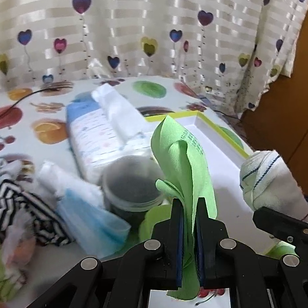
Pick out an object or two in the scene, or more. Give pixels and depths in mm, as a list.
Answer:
- tissue pack (101, 132): 244 mm
- green cloth (187, 165): 114 mm
- blue cloth (88, 218): 192 mm
- round plastic tub (134, 181): 209 mm

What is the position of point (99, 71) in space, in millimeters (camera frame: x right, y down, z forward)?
(-194, -278, 646)

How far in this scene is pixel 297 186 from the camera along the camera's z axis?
0.13 meters

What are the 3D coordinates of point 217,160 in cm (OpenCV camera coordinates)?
(11.1, 1.1, 34.4)

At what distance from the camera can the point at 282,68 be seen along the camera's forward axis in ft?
2.60

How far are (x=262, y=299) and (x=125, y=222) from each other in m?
0.17

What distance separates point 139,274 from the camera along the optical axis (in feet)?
0.20

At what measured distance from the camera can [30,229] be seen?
162mm

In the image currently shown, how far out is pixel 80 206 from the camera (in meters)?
0.20

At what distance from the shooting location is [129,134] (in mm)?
232

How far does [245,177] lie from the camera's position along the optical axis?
0.15m

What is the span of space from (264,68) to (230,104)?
0.873 feet

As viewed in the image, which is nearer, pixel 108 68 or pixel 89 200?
pixel 89 200

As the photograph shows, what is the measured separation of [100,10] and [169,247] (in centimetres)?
66.2

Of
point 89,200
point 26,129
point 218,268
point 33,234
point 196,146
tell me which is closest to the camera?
point 218,268

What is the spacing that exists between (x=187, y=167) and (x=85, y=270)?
0.08 meters

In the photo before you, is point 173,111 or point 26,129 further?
point 173,111

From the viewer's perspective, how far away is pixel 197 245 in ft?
0.26
